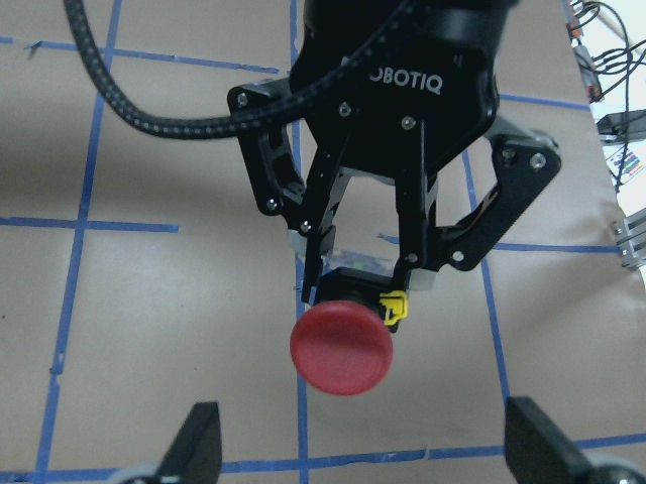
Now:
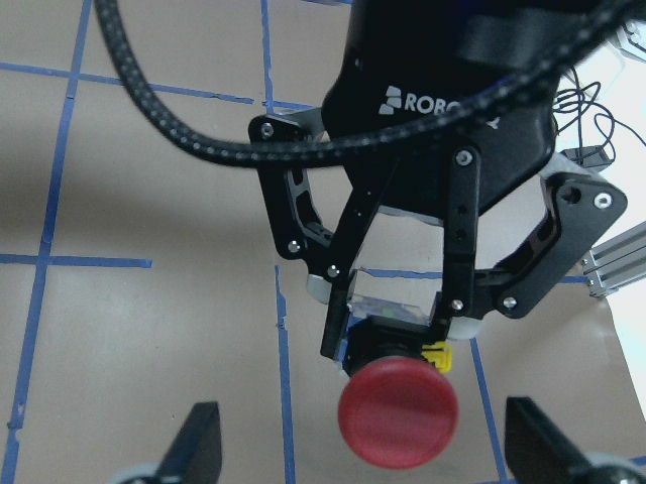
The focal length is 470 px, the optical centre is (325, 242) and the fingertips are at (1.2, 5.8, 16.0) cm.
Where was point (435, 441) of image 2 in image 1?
[372, 371]
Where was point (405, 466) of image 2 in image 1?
[349, 393]
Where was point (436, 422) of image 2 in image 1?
[372, 357]
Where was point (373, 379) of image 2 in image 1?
[317, 317]
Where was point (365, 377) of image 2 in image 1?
[311, 315]
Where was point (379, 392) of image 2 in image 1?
[323, 329]
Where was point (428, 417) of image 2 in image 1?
[365, 352]
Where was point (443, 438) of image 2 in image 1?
[379, 370]
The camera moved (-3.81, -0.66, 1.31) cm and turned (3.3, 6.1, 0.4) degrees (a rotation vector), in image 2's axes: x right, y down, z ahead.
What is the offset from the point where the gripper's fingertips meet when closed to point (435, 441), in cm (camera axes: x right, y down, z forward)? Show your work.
In image 1: (372, 371)
Lens distortion: small
Corrected for the turn = (372, 371) rotated by (-3.3, -6.1, -0.4) degrees = (323, 400)
Parallax in x = 323 - 435 = -112 px
Pixels from centre = 323 - 325 = -2 px
Depth = (focal length * move right - pixels from centre * move ahead) / parallax = (470 * (-3.81) - (-2) * 1.31) / (-112) = (-1790.7 - (-2.62)) / (-112) = -1788.08 / (-112) = 16.0 cm
Right of the camera = (x - centre x) * depth / focal length = (435 - 325) * 16.0 / 470 = 3.7 cm
Down from the camera = (y - centre y) * depth / focal length = (441 - 242) * 16.0 / 470 = 6.8 cm
Offset = (right, down, depth) - fingertips = (3.7, 6.8, 16.0) - (1.2, 5.8, 16.0) = (2.5, 1.0, 0.0) cm
Is that point where the fingertips would close? maybe
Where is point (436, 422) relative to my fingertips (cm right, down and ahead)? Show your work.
In image 1: (372, 357)
Lens distortion: small
Corrected for the turn = (372, 357) rotated by (-3.3, -6.1, -0.4) degrees = (323, 385)
Parallax in x = 323 - 436 = -113 px
Pixels from centre = 323 - 325 = -2 px
Depth = (focal length * move right - pixels from centre * move ahead) / parallax = (470 * (-3.81) - (-2) * 1.31) / (-113) = (-1790.7 - (-2.62)) / (-113) = -1788.08 / (-113) = 15.8 cm
Right of the camera = (x - centre x) * depth / focal length = (436 - 325) * 15.8 / 470 = 3.7 cm
Down from the camera = (y - centre y) * depth / focal length = (422 - 242) * 15.8 / 470 = 6.1 cm
Offset = (right, down, depth) - fingertips = (3.7, 6.1, 15.8) - (1.2, 5.8, 16.0) = (2.5, 0.3, -0.2) cm
Is that point where the fingertips would close? maybe
